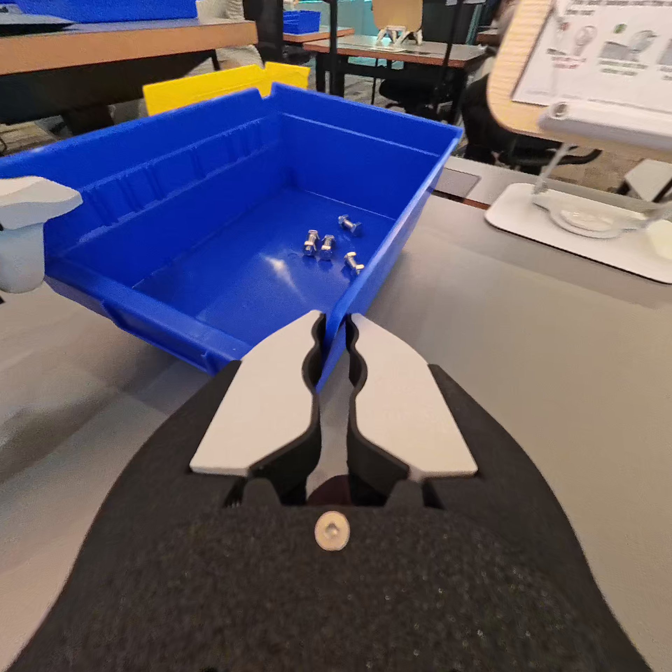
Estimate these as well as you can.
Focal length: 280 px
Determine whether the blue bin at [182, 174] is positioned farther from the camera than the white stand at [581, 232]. nope
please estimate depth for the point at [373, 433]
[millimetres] 71
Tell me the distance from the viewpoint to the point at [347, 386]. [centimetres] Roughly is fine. 22
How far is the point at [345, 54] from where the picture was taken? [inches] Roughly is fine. 76
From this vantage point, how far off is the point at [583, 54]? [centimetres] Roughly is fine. 25
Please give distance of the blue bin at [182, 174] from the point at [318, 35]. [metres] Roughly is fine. 2.84
